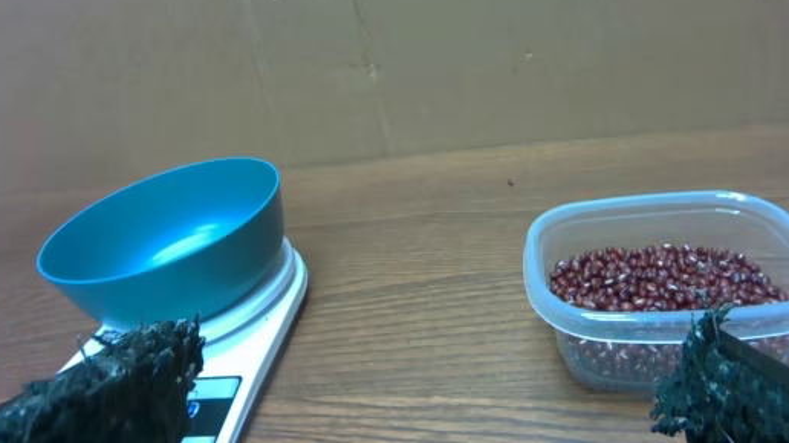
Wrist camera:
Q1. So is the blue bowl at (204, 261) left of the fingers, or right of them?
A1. left

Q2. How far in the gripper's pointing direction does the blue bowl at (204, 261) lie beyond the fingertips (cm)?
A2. 18.7

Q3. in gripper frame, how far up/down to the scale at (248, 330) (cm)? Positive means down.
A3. 18.1

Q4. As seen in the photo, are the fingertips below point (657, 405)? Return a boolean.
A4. false

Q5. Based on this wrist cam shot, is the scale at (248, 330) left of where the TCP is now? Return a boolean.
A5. true

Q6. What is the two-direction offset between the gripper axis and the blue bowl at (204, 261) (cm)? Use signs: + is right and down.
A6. -15.2, 11.5

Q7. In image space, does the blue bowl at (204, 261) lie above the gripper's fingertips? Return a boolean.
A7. true

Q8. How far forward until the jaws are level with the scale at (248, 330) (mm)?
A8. 198

